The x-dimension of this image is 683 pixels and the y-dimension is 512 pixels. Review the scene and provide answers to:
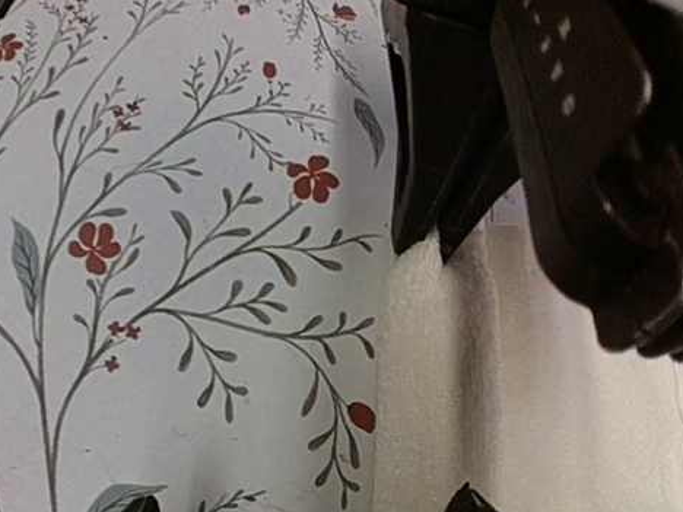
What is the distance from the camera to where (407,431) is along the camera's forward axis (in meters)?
0.133

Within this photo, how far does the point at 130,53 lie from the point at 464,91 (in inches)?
5.07

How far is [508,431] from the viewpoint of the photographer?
159mm

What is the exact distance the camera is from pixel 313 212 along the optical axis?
0.550 feet

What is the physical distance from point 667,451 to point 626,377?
0.045 m

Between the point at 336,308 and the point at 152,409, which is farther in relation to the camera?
the point at 336,308

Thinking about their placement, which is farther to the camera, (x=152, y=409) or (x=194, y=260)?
(x=194, y=260)

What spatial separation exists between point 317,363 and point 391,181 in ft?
0.250

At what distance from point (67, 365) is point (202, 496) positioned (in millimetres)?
52

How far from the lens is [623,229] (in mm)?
30

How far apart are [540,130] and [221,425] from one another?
117 mm

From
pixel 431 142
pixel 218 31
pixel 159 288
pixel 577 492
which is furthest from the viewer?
pixel 218 31

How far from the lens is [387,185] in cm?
18.4

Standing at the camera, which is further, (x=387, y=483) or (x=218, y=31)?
(x=218, y=31)

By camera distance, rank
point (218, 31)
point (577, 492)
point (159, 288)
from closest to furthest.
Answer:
1. point (159, 288)
2. point (577, 492)
3. point (218, 31)

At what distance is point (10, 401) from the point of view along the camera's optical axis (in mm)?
110

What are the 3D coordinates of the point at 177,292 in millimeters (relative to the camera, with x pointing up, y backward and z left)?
(-11, -140, 48)

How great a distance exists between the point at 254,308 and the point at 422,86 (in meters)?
0.082

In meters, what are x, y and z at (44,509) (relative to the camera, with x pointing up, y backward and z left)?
(-0.068, -0.103, 0.077)

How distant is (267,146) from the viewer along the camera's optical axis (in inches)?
6.74

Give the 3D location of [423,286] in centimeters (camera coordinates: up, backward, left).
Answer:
(-0.9, -14.6, -2.5)

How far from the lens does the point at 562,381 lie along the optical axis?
0.573 ft

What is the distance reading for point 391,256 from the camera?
17.4cm
